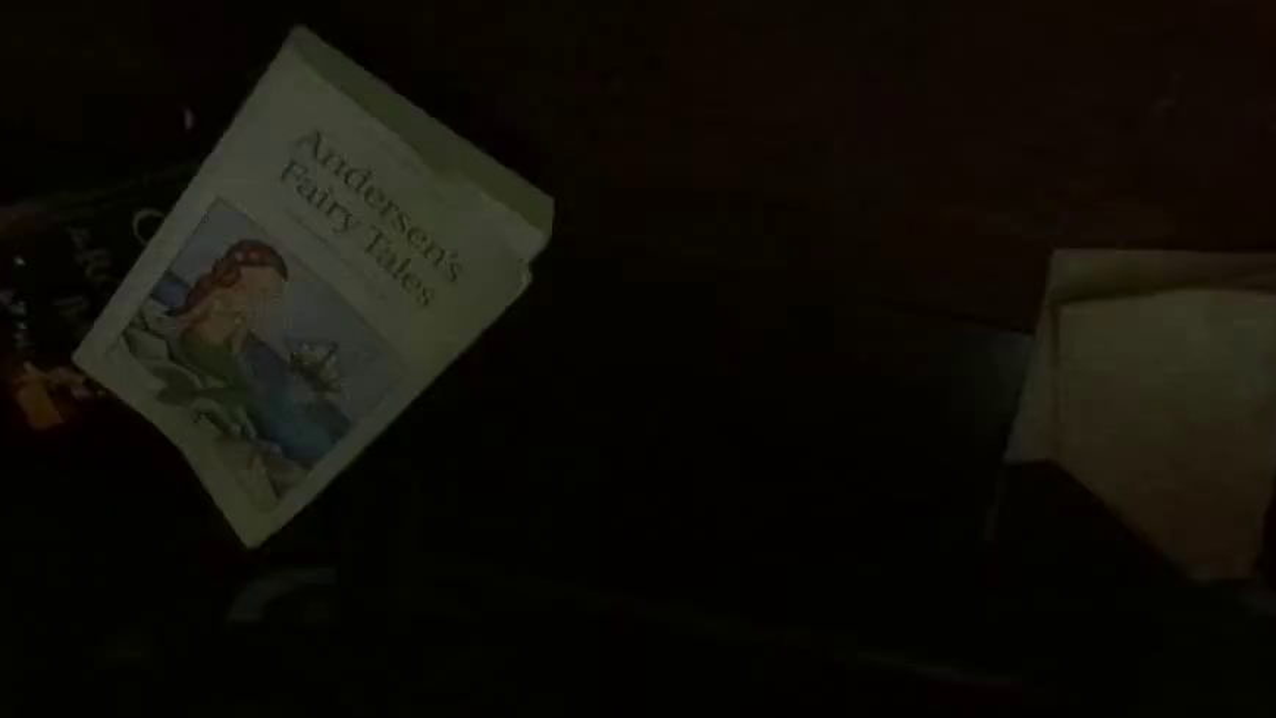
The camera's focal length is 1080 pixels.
Side to side, the width of the pale book at 301,291 is about 13.1 centimetres.
In camera coordinates, the pale book at 301,291 has a depth of 45.8 centimetres.
